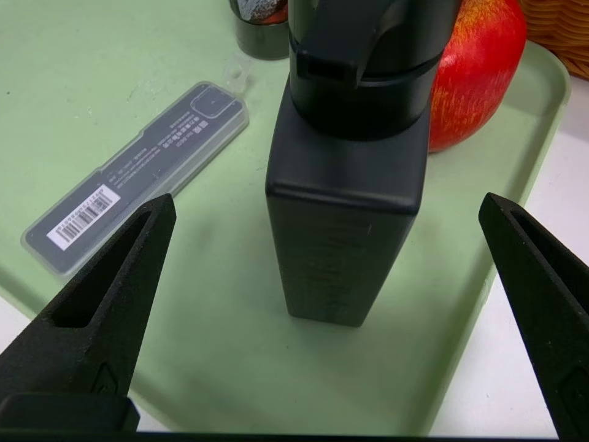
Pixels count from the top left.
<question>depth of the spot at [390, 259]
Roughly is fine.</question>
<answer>The camera is 0.10 meters from the spot at [390, 259].</answer>
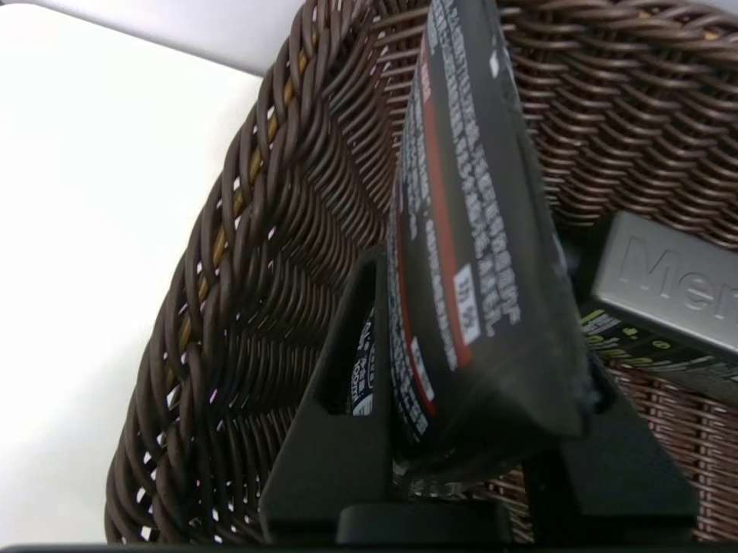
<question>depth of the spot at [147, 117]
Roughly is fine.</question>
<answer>The camera is 0.27 meters from the spot at [147, 117].</answer>
